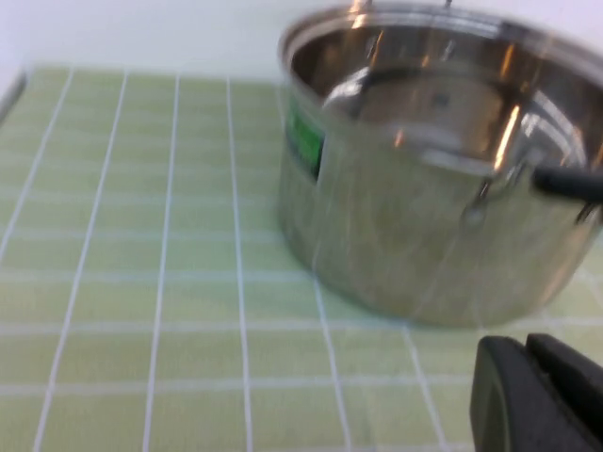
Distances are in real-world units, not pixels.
Report the point-to-point distance between the spot at x=220, y=64 and the spot at x=370, y=281.
~14.7 inches

How far off is the spot at x=82, y=282 from the spot at x=487, y=174?
~10.2 inches

Which is at less depth: the spot at x=37, y=55 or the spot at x=469, y=258?
the spot at x=469, y=258

Find the distance between the pot at x=424, y=188 and the camera.
~11.3 inches

